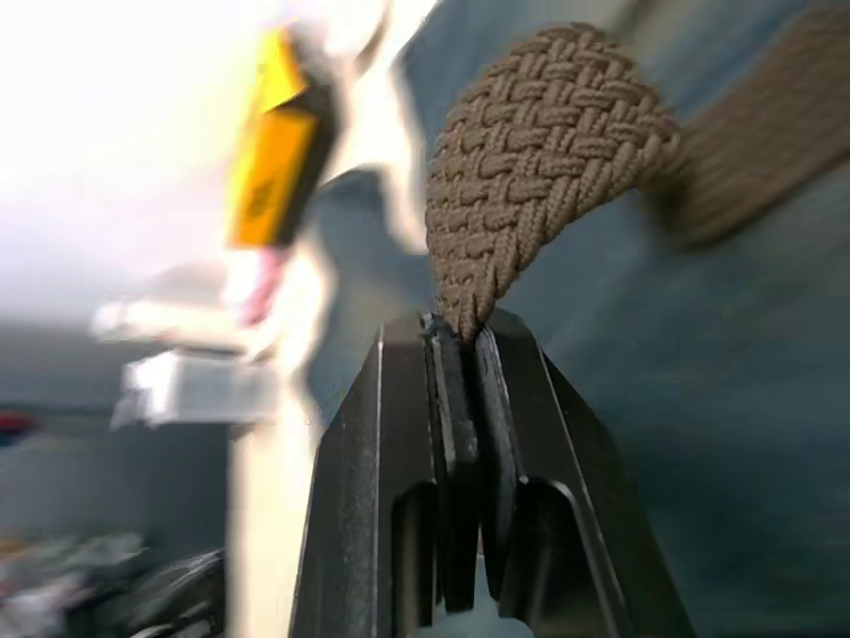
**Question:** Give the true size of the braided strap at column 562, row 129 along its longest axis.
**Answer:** 4.5cm

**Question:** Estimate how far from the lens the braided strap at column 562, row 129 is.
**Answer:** 8.2cm

